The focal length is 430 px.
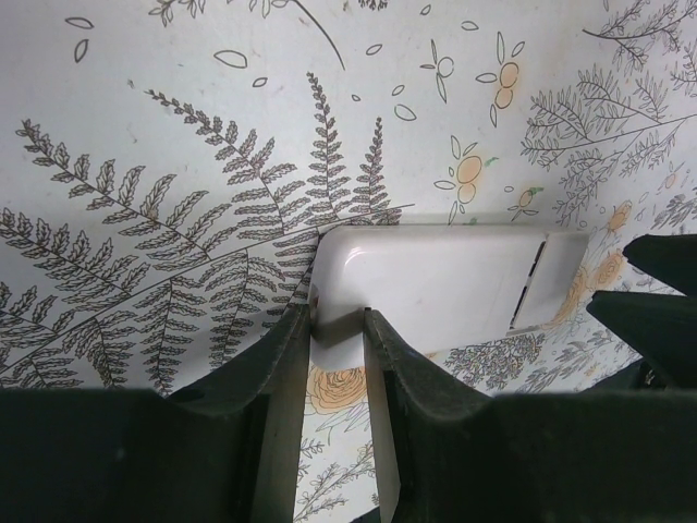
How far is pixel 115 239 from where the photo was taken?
0.376 feet

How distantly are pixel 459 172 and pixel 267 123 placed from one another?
0.081 metres

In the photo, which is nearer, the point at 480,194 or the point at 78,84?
the point at 78,84

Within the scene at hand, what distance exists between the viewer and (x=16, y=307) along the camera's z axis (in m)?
0.110

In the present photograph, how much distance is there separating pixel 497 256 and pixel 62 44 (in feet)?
0.502

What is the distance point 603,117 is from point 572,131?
2.1 centimetres

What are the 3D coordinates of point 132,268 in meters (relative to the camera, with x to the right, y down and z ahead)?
(-0.059, 0.001, 0.120)

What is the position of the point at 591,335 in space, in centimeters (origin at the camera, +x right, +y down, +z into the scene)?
(17.5, 4.8, 29.4)

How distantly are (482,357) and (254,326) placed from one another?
0.463 ft

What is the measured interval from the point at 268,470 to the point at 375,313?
7.0cm

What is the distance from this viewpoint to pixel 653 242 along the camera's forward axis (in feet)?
0.630

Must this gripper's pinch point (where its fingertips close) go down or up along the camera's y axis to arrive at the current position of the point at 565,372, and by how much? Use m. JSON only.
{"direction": "down", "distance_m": 0.057}

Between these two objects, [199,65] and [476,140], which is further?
[476,140]

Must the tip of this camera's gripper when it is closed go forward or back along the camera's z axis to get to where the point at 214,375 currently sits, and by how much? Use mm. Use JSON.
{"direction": "back", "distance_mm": 63}

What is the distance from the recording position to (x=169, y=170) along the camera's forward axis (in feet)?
0.373

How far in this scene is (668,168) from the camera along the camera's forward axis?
246 millimetres

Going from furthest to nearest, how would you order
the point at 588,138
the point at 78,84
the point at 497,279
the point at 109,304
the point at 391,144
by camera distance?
1. the point at 588,138
2. the point at 497,279
3. the point at 391,144
4. the point at 109,304
5. the point at 78,84

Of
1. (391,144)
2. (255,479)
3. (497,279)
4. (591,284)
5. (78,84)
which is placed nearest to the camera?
(255,479)

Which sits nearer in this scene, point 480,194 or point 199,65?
point 199,65

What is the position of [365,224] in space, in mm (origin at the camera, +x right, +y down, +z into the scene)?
(9, -15, 154)

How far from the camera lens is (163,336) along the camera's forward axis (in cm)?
13.3

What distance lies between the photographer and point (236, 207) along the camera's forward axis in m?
0.128

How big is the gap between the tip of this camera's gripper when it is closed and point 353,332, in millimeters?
9

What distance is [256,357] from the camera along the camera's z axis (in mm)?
96

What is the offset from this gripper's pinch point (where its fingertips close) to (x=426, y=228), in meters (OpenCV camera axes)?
(0.034, -0.032, 0.011)

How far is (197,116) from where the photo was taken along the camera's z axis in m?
0.111

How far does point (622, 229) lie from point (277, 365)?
245mm
